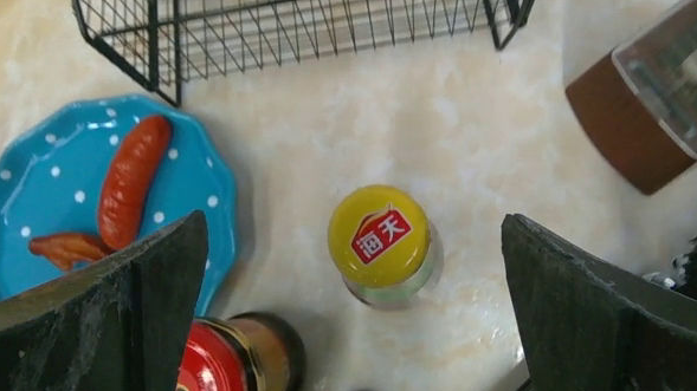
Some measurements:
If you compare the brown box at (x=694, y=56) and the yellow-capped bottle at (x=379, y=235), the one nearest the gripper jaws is the yellow-capped bottle.
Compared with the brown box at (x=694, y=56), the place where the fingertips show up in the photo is lower.
